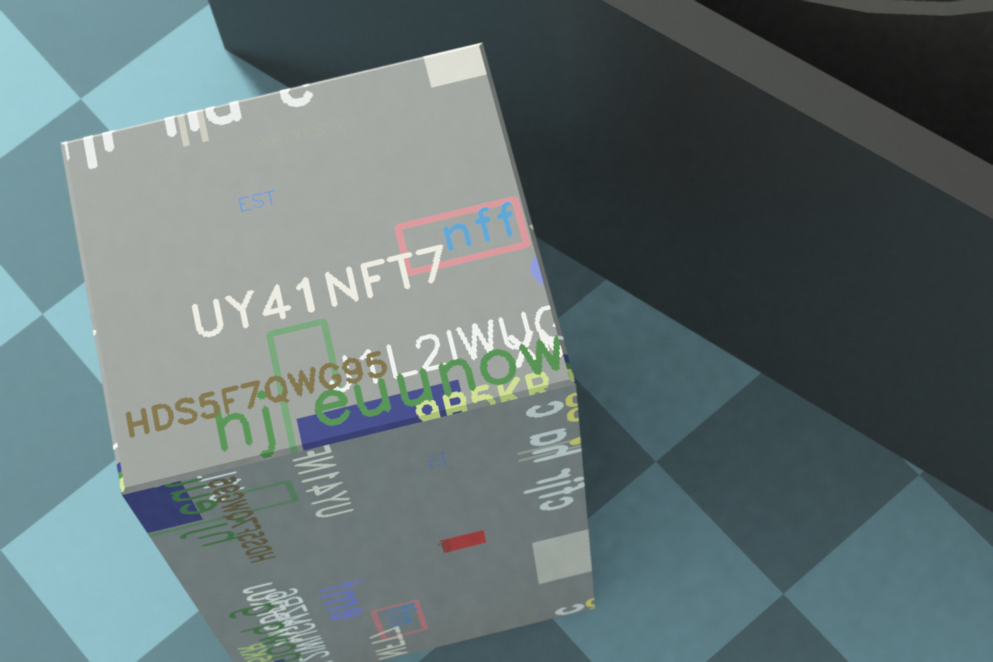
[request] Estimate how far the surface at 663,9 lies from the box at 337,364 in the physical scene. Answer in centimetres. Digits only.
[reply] 9.0
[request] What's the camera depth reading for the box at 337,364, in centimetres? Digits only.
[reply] 35.7
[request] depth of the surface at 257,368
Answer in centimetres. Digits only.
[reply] 35.7
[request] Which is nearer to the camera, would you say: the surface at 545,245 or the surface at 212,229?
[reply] surface at 212,229
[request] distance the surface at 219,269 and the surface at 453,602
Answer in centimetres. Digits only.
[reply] 10.8
